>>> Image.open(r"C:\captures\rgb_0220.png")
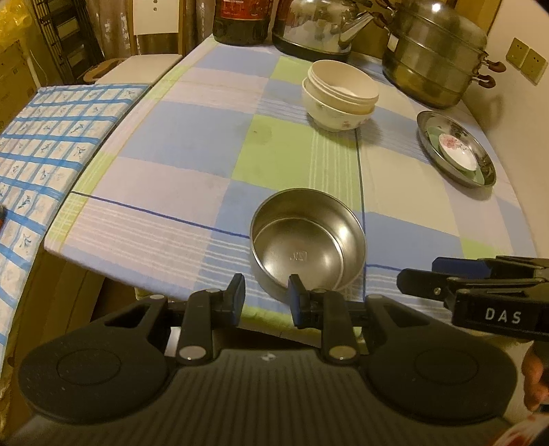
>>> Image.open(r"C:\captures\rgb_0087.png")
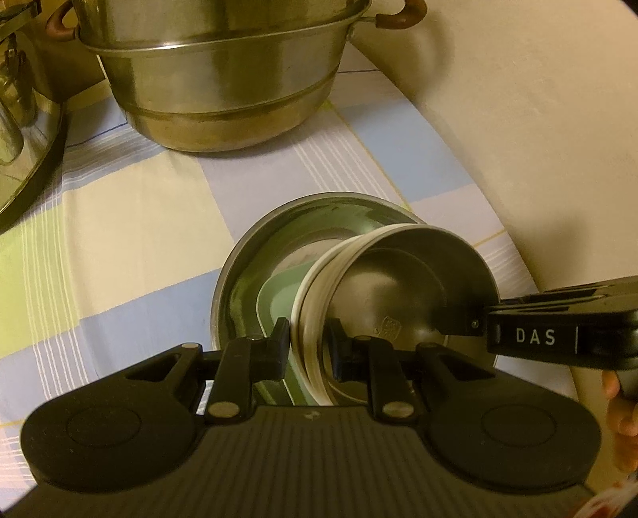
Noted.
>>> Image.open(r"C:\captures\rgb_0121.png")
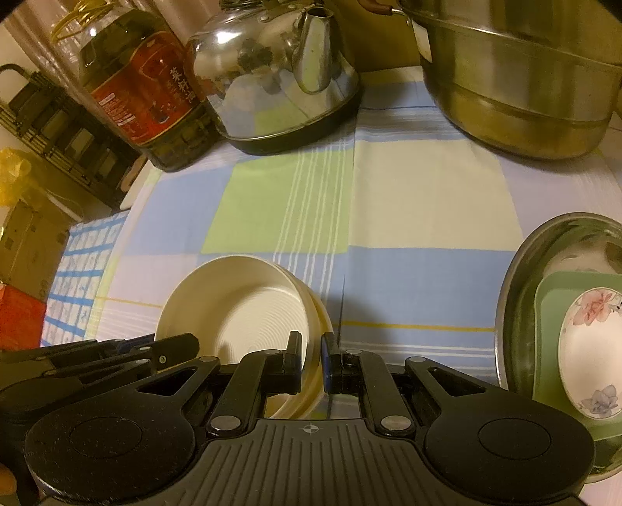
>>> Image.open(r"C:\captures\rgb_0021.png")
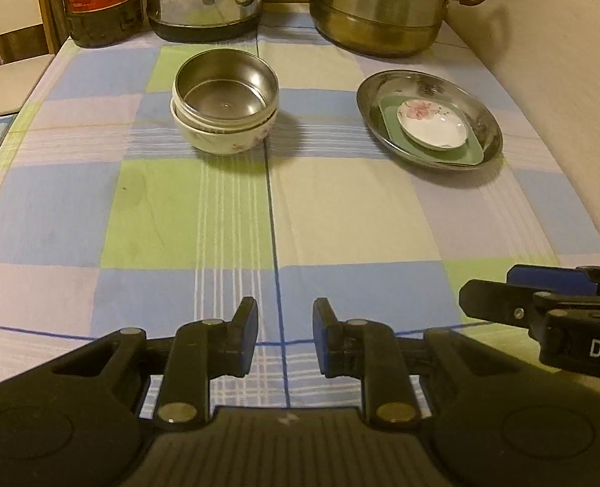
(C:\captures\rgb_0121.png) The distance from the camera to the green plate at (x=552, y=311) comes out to 17.2 cm.
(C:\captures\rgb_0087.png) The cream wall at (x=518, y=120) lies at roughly 24.8 cm from the camera.
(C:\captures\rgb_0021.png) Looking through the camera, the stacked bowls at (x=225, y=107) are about 41.0 cm away.
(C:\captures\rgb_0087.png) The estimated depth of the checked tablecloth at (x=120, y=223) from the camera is 24.7 cm.
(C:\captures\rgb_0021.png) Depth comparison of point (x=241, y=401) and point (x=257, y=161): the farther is point (x=257, y=161).
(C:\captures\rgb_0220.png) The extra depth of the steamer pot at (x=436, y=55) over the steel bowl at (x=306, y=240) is 13.0 cm.
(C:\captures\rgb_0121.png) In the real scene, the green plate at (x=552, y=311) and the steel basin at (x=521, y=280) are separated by 4.8 cm, point to point.
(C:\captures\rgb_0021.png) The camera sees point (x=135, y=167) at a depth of 40.9 cm.
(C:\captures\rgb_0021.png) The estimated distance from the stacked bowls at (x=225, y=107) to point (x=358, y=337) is 37.3 cm.
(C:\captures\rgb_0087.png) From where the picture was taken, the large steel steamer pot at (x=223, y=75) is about 18.9 cm away.
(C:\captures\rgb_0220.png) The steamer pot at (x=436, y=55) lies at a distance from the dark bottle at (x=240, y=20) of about 49.0 cm.
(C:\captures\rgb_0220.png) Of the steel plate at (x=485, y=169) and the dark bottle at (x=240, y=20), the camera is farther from the dark bottle.
